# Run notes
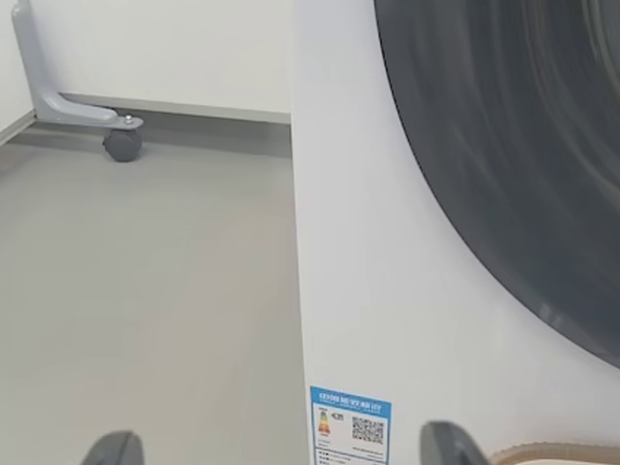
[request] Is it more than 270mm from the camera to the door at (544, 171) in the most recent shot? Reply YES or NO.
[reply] YES.
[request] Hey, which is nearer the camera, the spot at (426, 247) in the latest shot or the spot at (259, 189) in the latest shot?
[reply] The spot at (426, 247) in the latest shot.
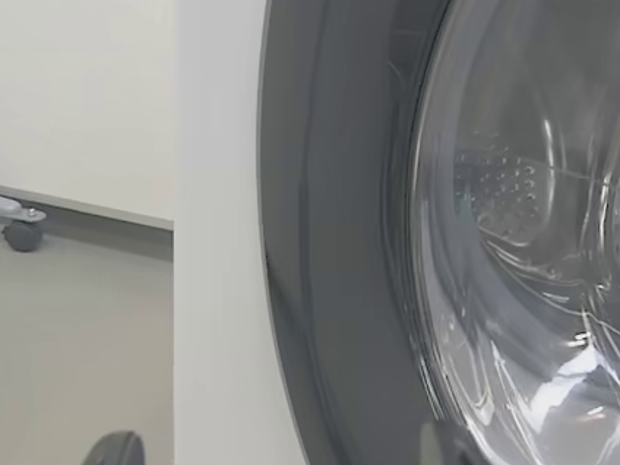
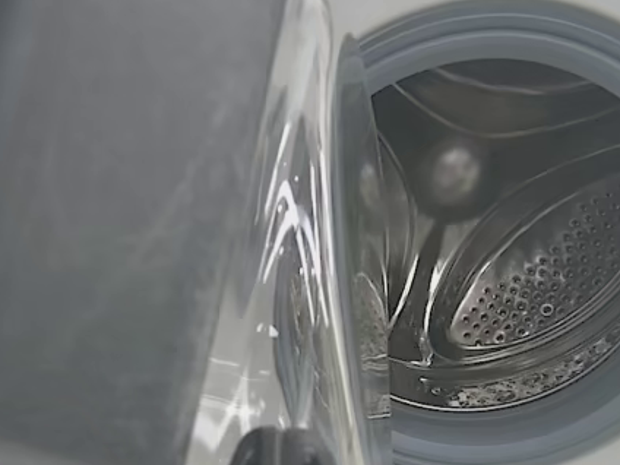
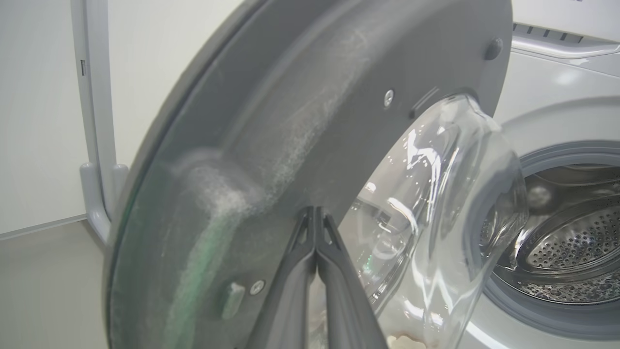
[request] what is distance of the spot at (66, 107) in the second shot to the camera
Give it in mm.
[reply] Approx. 1133mm.
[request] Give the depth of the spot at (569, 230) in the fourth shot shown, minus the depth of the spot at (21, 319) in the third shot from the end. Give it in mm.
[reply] -624mm.
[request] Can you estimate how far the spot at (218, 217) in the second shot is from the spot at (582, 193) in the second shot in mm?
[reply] Approx. 201mm.
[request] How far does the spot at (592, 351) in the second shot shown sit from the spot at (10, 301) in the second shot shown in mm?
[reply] Approx. 860mm.
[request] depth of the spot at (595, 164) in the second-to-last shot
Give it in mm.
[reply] Approx. 511mm.
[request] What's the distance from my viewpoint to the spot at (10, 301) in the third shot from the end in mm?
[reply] Approx. 1040mm.
